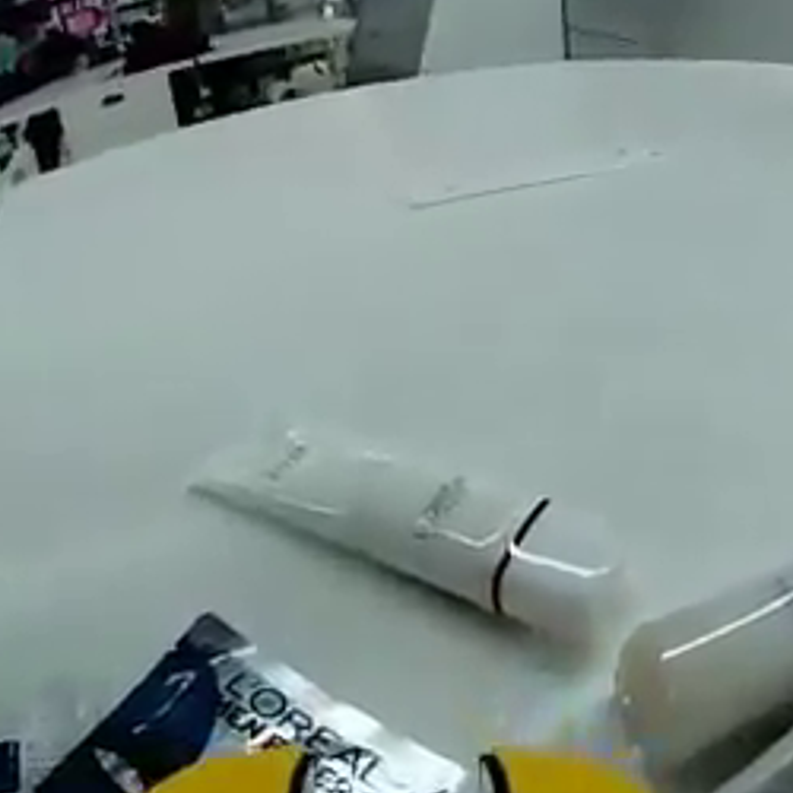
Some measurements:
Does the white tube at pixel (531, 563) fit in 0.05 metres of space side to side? Yes
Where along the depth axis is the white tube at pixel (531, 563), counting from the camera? 8.3 inches
